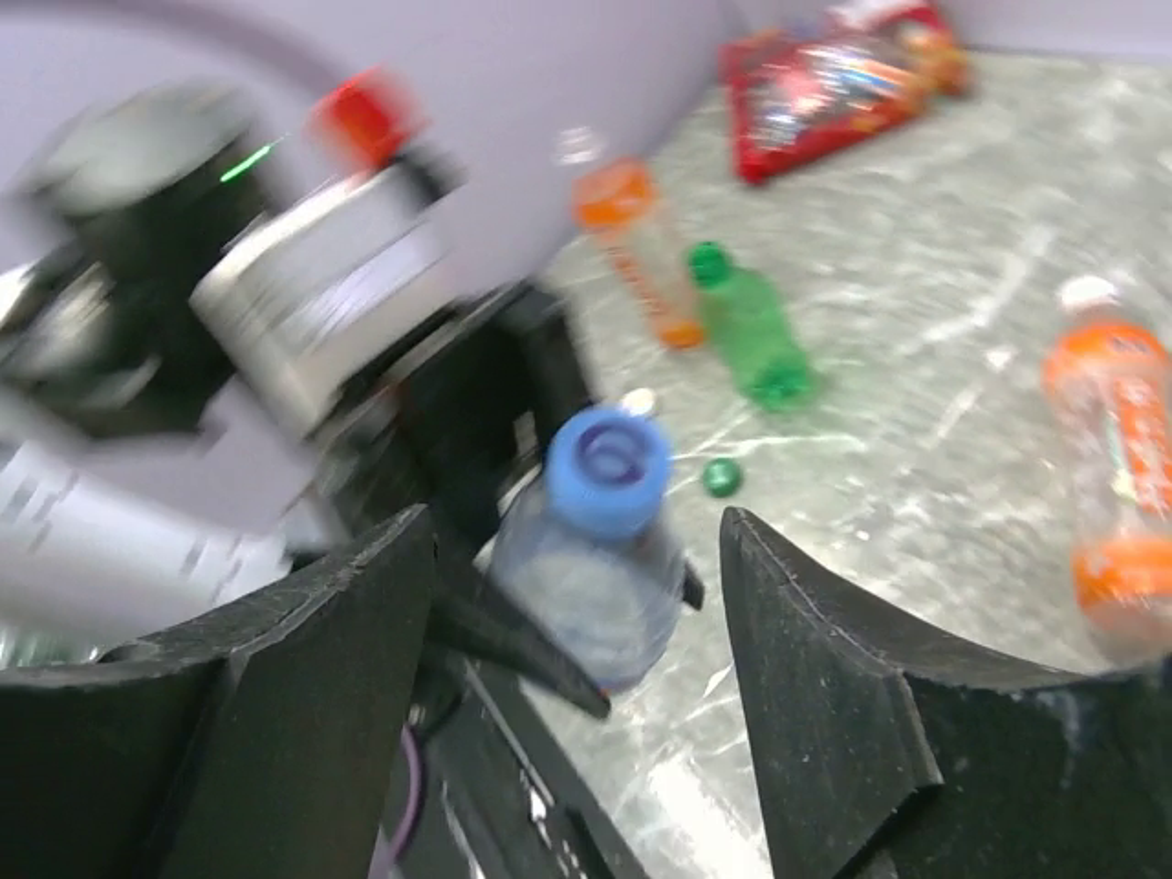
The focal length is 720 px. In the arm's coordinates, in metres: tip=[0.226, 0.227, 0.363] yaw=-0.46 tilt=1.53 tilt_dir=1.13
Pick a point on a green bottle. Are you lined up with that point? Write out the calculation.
Green bottle: at (742, 315)
Going straight down, the gripper lands at: (926, 805)
Offset right in the image ≈ -0.024 m
Offset up in the image ≈ 0.292 m
Image right, in the arm's axes = (cos(yaw), sin(yaw)) = (cos(-0.46), sin(-0.46)) = (0.896, -0.444)
Image up, in the arm's axes = (-sin(yaw), cos(yaw)) = (0.444, 0.896)
Move = offset right × image right + offset up × image up = -0.024 × (0.896, -0.444) + 0.292 × (0.444, 0.896) = (0.108, 0.272) m
New position = tip + move = (0.226, 0.227) + (0.108, 0.272) = (0.334, 0.499) m
Distance to move = √(0.108² + 0.272²) = 0.293 m
Lined up (within 0.02 m)? 0.293 ≥ 0.02, so no
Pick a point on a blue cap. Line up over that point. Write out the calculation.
Blue cap: at (608, 467)
Going straight down, the gripper lands at: (926, 805)
Offset right in the image ≈ -0.004 m
Offset up in the image ≈ 0.028 m
Image right, in the arm's axes = (cos(yaw), sin(yaw)) = (cos(-0.46), sin(-0.46)) = (0.896, -0.444)
Image up, in the arm's axes = (-sin(yaw), cos(yaw)) = (0.444, 0.896)
Move = offset right × image right + offset up × image up = -0.004 × (0.896, -0.444) + 0.028 × (0.444, 0.896) = (0.009, 0.027) m
New position = tip + move = (0.226, 0.227) + (0.009, 0.027) = (0.235, 0.254) m
Distance to move = √(0.009² + 0.027²) = 0.028 m
Lined up already (within 0.02 m)? 0.028 ≥ 0.02, so no
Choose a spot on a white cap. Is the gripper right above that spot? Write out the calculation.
White cap: at (1088, 292)
Going straight down, the gripper lands at: (926, 805)
Offset right in the image ≈ 0.177 m
Offset up in the image ≈ 0.269 m
Image right, in the arm's axes = (cos(yaw), sin(yaw)) = (cos(-0.46), sin(-0.46)) = (0.896, -0.444)
Image up, in the arm's axes = (-sin(yaw), cos(yaw)) = (0.444, 0.896)
Move = offset right × image right + offset up × image up = 0.177 × (0.896, -0.444) + 0.269 × (0.444, 0.896) = (0.278, 0.162) m
New position = tip + move = (0.226, 0.227) + (0.278, 0.162) = (0.504, 0.389) m
Distance to move = √(0.278² + 0.162²) = 0.322 m
Lined up (within 0.02 m)? 0.322 ≥ 0.02, so no
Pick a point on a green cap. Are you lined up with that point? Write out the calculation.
Green cap: at (709, 264)
Going straight down, the gripper lands at: (926, 805)
Offset right in the image ≈ -0.029 m
Offset up in the image ≈ 0.306 m
Image right, in the arm's axes = (cos(yaw), sin(yaw)) = (cos(-0.46), sin(-0.46)) = (0.896, -0.444)
Image up, in the arm's axes = (-sin(yaw), cos(yaw)) = (0.444, 0.896)
Move = offset right × image right + offset up × image up = -0.029 × (0.896, -0.444) + 0.306 × (0.444, 0.896) = (0.110, 0.287) m
New position = tip + move = (0.226, 0.227) + (0.110, 0.287) = (0.336, 0.514) m
Distance to move = √(0.110² + 0.287²) = 0.307 m
Lined up (within 0.02 m)? 0.307 ≥ 0.02, so no
